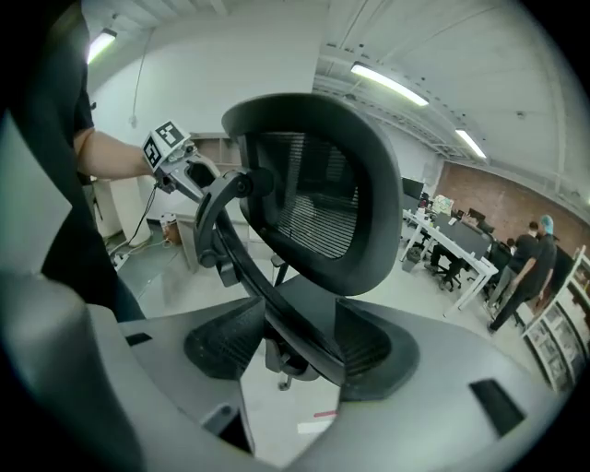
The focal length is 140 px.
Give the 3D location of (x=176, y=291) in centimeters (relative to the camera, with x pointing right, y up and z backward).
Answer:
(-104.1, -50.6, -91.9)

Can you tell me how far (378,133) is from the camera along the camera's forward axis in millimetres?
74

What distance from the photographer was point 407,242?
8.942 ft

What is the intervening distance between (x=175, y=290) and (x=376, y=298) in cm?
201.3

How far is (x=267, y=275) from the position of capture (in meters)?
1.078

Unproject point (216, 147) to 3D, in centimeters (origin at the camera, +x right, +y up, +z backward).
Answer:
(-72.8, 77.2, -102.3)

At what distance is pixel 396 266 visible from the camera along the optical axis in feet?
6.235

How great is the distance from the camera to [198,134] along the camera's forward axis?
0.989 meters

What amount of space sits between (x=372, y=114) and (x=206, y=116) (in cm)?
388.9

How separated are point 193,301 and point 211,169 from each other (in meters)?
1.127

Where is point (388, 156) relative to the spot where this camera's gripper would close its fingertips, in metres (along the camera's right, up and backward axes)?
(0.072, 0.108, 0.025)

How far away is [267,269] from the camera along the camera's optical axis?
1126 millimetres

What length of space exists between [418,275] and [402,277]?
1.326 feet

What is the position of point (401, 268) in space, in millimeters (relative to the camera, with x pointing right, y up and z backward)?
(1647, -565, -1866)

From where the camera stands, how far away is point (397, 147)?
10.836 ft

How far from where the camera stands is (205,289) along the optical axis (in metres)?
1.009

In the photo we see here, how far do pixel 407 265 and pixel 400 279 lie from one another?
0.311 metres

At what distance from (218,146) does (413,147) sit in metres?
5.265

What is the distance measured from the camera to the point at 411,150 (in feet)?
10.743
